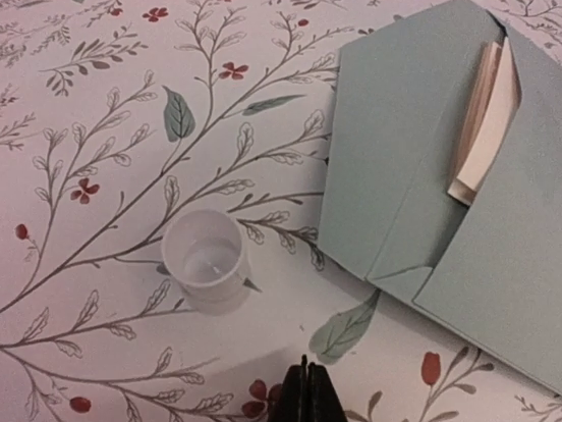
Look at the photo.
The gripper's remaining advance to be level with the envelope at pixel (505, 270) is 1.0 in.
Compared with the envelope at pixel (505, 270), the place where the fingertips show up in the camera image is lower.
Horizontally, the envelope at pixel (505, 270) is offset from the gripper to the right.
